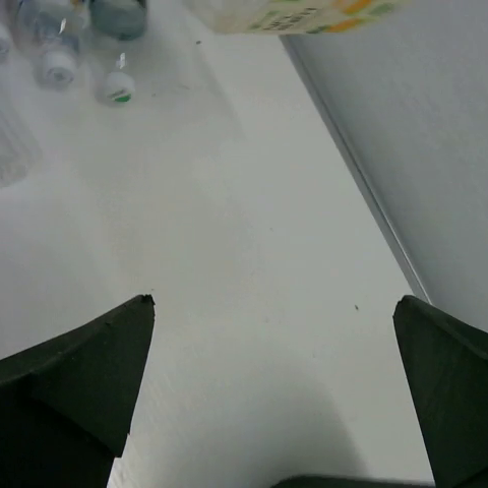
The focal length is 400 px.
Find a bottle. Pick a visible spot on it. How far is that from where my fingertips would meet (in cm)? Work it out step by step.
Where the fingertips would meet: pixel (273, 307), depth ≈ 14.9 cm
Bottle: pixel (51, 25), depth ≈ 40.3 cm
Forward = object depth - fingertip depth = 40.3 - 14.9 = 25.4 cm
Right of the fingertips ≈ -23.1 cm
Down from the fingertips ≈ -24.9 cm
Straight-line distance = sqrt(forward^2 + right^2 + down^2) = sqrt(25.4^2 + (-23.1)^2 + (-24.9)^2) = 42.4 cm
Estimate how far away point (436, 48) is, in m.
0.564
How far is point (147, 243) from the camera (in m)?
0.438
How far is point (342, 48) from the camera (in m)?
0.667
